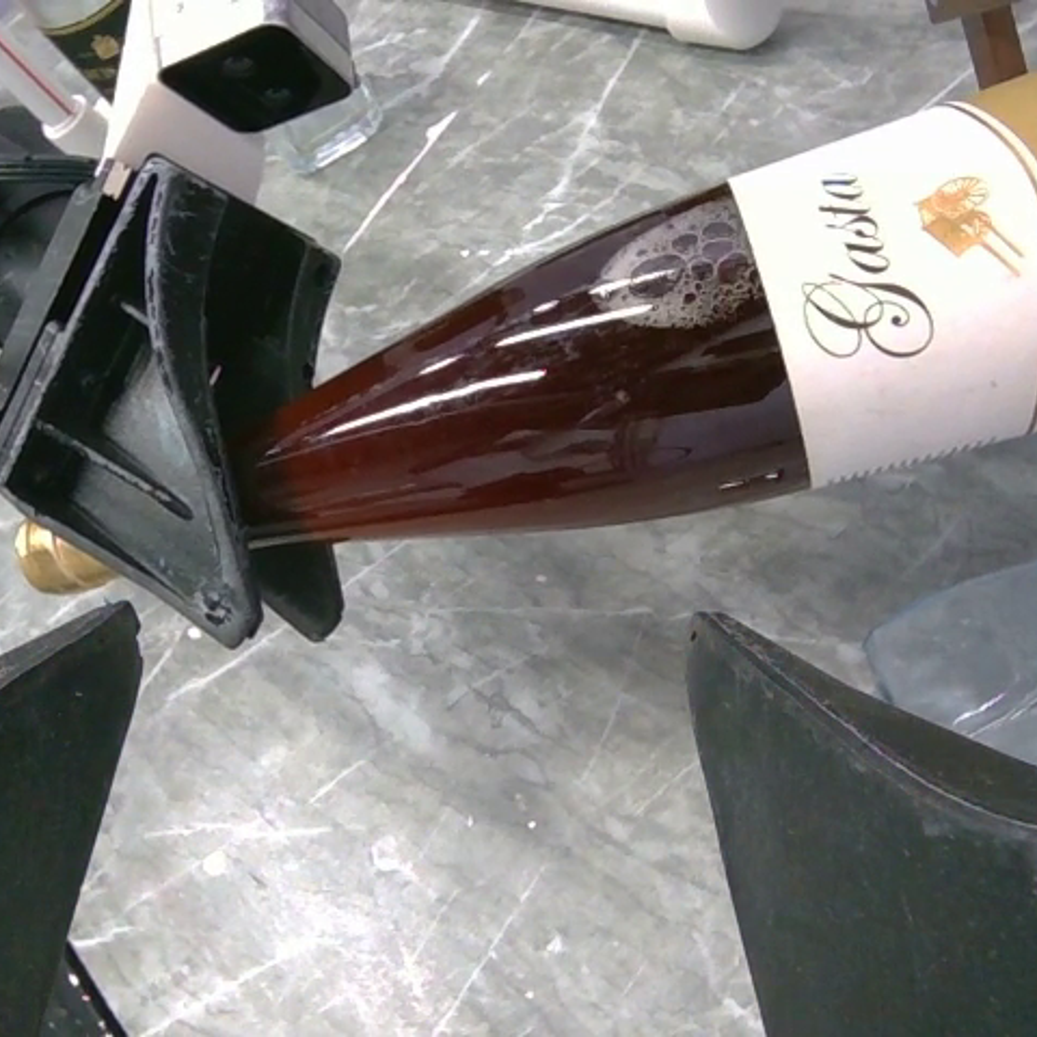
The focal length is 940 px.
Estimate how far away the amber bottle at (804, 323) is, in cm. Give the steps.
Real size: about 6.6 cm
Edge pixels: (759, 171), (849, 476)
Size in pixels = sqrt((849 - 759)^2 + (476 - 171)^2) = 318 px
Depth = focal length * real size / size in pixels = 940 * 6.6 / 318 = 19.5 cm
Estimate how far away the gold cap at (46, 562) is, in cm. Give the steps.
Real size: about 2.5 cm
Edge pixels: (15, 543), (90, 589)
Size in pixels = sqrt((90 - 15)^2 + (589 - 543)^2) = 88 px
Depth = focal length * real size / size in pixels = 940 * 2.5 / 88 = 26.7 cm
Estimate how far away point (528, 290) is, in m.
0.214
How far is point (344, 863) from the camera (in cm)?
37.1
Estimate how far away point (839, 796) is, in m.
0.090
